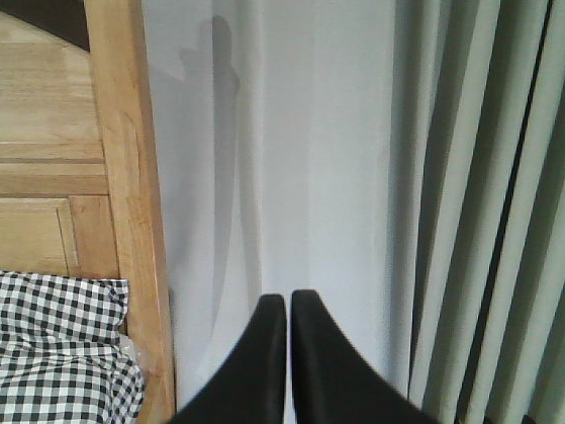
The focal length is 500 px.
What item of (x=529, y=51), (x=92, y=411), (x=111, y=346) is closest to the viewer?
(x=92, y=411)

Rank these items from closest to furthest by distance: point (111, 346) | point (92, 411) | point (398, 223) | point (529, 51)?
point (92, 411) < point (111, 346) < point (529, 51) < point (398, 223)

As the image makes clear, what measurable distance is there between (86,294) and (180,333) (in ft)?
0.885

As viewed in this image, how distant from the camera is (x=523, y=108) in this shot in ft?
2.963

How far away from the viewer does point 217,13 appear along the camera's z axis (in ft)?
2.630

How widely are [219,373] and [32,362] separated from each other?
69.7 centimetres

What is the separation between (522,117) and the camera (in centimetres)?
90.9

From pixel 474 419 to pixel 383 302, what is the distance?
0.478m

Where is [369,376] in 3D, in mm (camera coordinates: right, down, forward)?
(14, 26, 80)

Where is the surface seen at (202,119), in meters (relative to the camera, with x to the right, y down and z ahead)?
(-0.139, -0.161, 0.874)

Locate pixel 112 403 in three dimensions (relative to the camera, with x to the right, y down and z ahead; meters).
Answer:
(-0.228, 0.256, 0.685)

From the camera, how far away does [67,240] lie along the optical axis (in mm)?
770

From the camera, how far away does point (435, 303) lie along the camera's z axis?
106.6 centimetres

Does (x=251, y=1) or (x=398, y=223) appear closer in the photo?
(x=251, y=1)

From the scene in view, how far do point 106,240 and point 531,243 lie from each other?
33.69 inches

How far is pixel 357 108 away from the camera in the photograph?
2.759ft

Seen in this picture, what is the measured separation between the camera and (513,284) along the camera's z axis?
41.14 inches

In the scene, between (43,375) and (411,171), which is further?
(411,171)

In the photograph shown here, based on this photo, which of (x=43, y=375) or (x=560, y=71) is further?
(x=560, y=71)

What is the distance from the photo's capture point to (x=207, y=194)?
91.4cm

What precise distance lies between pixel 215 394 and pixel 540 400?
139.8cm

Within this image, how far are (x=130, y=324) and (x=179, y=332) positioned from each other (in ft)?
0.650

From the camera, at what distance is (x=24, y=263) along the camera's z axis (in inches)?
31.16
